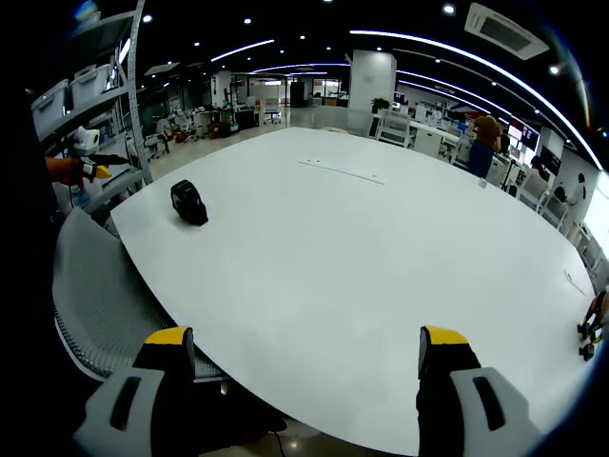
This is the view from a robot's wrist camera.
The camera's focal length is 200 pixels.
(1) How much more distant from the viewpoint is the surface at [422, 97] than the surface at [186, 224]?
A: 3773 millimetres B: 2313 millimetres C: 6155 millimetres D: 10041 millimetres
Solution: A
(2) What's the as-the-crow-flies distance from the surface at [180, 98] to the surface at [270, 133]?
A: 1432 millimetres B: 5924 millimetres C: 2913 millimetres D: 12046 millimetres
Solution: B
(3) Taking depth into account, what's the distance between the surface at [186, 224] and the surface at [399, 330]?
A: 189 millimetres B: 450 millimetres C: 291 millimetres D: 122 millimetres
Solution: B
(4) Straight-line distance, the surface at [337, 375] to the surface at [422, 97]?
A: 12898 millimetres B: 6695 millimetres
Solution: B
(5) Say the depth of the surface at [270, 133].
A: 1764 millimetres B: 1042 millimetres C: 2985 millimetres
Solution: B
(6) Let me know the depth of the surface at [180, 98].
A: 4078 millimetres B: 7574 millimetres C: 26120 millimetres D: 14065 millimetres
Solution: A
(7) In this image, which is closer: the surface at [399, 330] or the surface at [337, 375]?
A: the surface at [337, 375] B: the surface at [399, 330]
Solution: A
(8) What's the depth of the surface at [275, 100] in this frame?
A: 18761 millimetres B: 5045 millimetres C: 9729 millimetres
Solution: B
